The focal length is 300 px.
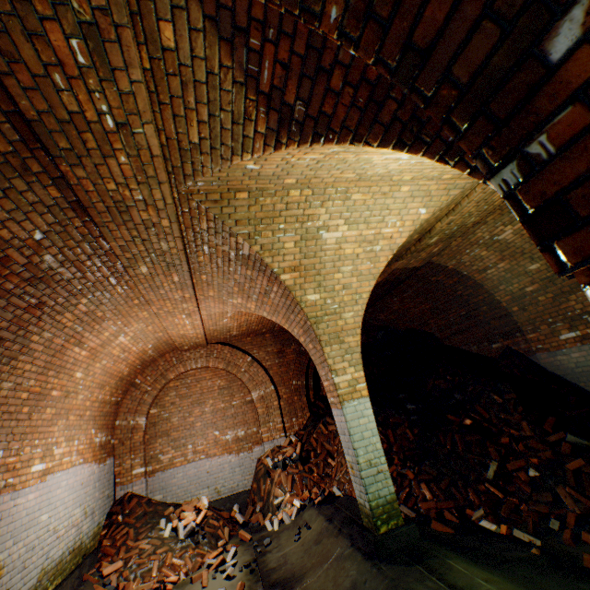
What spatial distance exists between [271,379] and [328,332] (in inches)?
212

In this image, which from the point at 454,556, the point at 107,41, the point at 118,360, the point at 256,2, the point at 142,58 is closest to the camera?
the point at 256,2

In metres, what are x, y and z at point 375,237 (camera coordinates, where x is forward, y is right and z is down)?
(4.40, 1.20, -0.86)

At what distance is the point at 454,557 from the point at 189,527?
17.9ft

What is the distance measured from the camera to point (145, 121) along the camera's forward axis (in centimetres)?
225

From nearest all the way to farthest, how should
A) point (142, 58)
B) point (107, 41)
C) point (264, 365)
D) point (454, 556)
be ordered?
1. point (107, 41)
2. point (142, 58)
3. point (454, 556)
4. point (264, 365)

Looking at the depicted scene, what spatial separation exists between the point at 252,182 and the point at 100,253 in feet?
7.22

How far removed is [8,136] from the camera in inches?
86.3

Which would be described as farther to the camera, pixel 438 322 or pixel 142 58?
pixel 438 322

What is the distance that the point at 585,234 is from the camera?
0.75m

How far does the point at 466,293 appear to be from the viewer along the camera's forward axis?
738 cm

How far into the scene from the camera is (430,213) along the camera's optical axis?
14.6ft

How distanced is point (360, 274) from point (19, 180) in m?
4.02

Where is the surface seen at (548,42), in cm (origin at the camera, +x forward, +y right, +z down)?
(70, 60, -60)

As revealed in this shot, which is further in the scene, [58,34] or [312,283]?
[312,283]

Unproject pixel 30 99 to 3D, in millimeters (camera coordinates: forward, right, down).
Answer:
(1941, -1738, -1289)

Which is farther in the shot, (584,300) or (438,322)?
(438,322)

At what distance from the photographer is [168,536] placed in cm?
632

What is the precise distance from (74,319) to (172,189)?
2899mm

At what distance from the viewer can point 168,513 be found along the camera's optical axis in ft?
23.0

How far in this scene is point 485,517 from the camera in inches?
191

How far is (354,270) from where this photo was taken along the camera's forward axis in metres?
4.55

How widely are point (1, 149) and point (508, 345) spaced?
9023 millimetres
